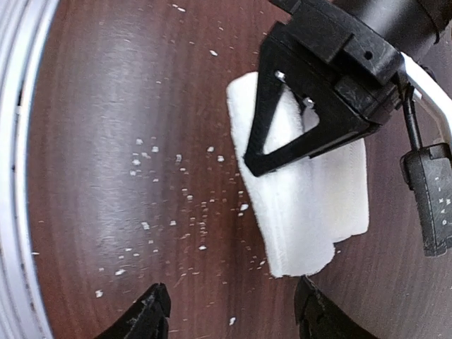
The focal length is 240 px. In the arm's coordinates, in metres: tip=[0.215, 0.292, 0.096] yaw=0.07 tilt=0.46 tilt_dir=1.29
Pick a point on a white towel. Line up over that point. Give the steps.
White towel: pixel (311, 204)
Going straight down, the gripper lands at: (214, 242)
Gap right in the image ~ 0.054 m
Gap up in the image ~ 0.033 m
Image right, in the arm's axes = (cos(yaw), sin(yaw)) = (cos(0.07), sin(0.07)) = (0.998, 0.070)
Image up, in the arm's axes = (-sin(yaw), cos(yaw)) = (-0.070, 0.998)
Move = gap right * image right + gap up * image up = 0.054 * (0.998, 0.070) + 0.033 * (-0.070, 0.998) = (0.052, 0.037) m
Goal = tip + move = (0.215, 0.292) + (0.052, 0.037) = (0.267, 0.329) m
Distance to move = sqrt(0.052**2 + 0.037**2) = 0.064 m
Lined up already (within 0.02 m)? 0.064 >= 0.02, so no
